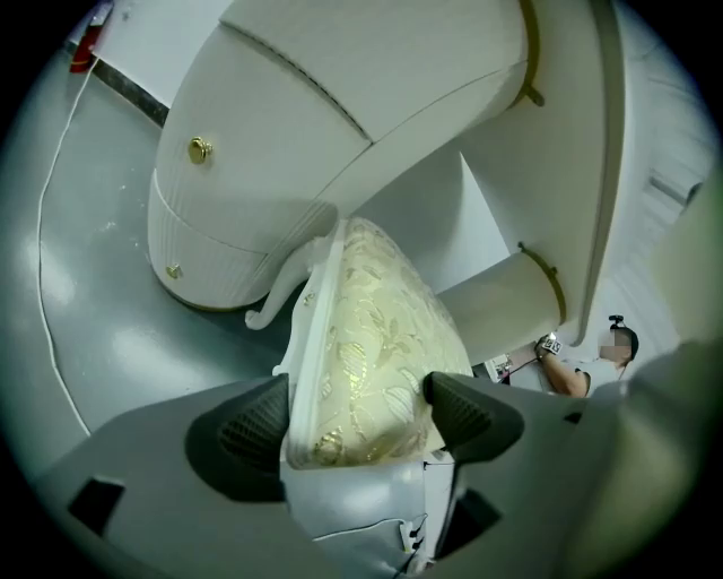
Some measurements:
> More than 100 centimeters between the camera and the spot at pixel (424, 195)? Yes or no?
No
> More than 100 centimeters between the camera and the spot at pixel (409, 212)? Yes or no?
No
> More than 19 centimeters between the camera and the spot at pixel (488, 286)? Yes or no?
Yes
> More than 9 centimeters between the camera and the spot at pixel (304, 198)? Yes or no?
Yes
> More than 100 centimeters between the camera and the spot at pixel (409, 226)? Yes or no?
No
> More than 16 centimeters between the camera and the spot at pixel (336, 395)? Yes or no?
No
